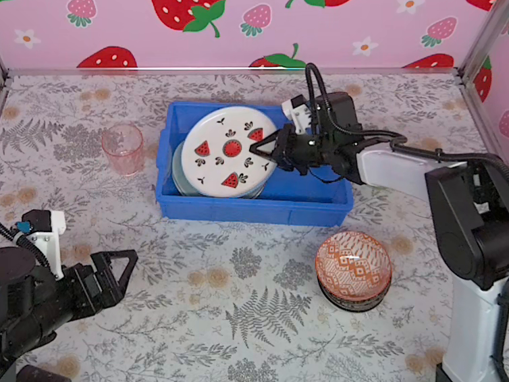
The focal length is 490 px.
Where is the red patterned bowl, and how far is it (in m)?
(354, 270), 0.837 m
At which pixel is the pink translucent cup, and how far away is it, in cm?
(123, 145), 109.1 cm
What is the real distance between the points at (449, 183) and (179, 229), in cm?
54.5
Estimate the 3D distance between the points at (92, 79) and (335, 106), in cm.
65.0
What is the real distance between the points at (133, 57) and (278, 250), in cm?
60.9
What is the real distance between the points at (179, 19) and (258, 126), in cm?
34.6
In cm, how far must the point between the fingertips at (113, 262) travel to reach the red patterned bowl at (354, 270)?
40.9
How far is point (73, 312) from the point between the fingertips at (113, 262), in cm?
10.9
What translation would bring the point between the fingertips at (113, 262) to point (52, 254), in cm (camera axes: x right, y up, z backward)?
-5.9, 3.4, 8.5
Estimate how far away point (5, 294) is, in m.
0.498
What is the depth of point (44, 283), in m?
0.605
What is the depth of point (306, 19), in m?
1.160
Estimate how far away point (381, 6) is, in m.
1.138
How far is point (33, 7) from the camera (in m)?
1.119
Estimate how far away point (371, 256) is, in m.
0.830
